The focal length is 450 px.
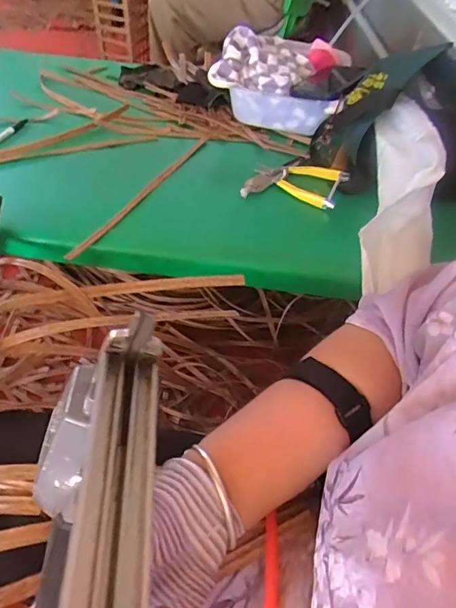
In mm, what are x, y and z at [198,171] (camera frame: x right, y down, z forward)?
(-42, -190, 646)

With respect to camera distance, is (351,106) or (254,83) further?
(254,83)

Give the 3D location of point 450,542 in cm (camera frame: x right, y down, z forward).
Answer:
(8.8, 9.5, 18.0)

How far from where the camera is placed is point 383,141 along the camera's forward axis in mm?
589

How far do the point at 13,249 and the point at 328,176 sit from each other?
442 millimetres

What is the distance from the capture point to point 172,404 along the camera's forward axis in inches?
37.38

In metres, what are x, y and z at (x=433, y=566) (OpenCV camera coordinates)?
(0.081, 0.104, 0.179)

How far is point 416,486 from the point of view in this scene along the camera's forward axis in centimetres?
20.6

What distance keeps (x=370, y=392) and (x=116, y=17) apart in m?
1.561

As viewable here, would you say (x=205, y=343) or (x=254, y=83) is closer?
(x=254, y=83)

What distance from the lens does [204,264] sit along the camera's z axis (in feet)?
1.865

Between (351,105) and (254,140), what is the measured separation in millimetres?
163

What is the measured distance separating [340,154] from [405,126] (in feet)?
0.300

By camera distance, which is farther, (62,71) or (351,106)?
(62,71)

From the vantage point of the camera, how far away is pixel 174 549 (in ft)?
0.866

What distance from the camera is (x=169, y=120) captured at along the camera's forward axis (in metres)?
0.763

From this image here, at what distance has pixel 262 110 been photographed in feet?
2.296

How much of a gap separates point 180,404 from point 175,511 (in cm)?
69.3

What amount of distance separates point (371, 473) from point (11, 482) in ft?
0.824

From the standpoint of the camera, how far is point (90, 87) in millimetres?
834

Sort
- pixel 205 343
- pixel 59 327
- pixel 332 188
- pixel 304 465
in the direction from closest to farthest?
1. pixel 304 465
2. pixel 59 327
3. pixel 332 188
4. pixel 205 343

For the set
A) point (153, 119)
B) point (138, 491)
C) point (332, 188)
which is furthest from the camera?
point (153, 119)

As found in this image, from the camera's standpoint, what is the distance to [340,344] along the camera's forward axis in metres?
0.345
